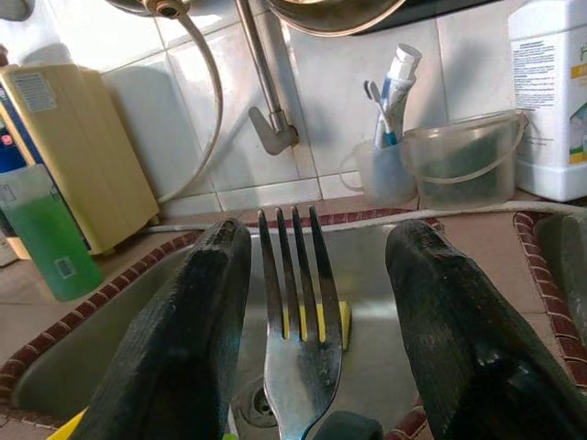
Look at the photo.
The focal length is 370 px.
Operator: Which is the more faraway one, the surface at (101, 79) or the fork located at (295, 339)?
Robot: The surface at (101, 79).
Operator: Who's farther from the camera here, the surface at (465, 230) or the surface at (329, 47)?
Robot: The surface at (329, 47).
Operator: Which is the far one, the surface at (92, 241) or the surface at (91, 314)?
Robot: The surface at (92, 241).
Operator: What depth would a depth sensor at the camera report for the surface at (378, 225) in cm? Spell it out.
Robot: Forty-five centimetres.
Operator: distance camera the surface at (381, 200)
(Unit: cm) Spell it out.
Robot: Forty-eight centimetres.
Operator: The fork located at (295, 339) is how far from the surface at (381, 200) in cm? Spell it out.
Robot: Thirty-eight centimetres.
